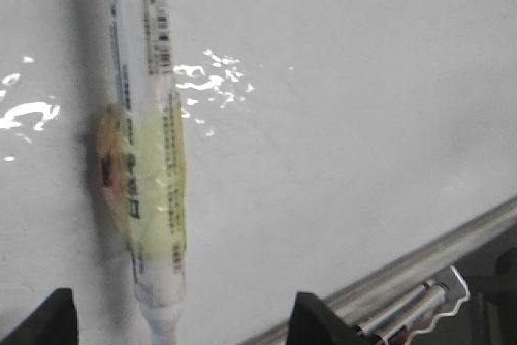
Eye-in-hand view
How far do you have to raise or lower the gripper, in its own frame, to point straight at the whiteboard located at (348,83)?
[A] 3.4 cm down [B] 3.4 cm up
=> [B] 3.4 cm up
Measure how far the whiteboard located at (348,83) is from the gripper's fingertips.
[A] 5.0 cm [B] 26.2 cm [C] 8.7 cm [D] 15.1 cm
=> [D] 15.1 cm
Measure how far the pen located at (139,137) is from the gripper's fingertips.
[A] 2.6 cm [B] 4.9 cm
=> [B] 4.9 cm
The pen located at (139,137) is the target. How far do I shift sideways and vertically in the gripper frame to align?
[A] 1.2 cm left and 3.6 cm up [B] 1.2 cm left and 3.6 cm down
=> [A] 1.2 cm left and 3.6 cm up
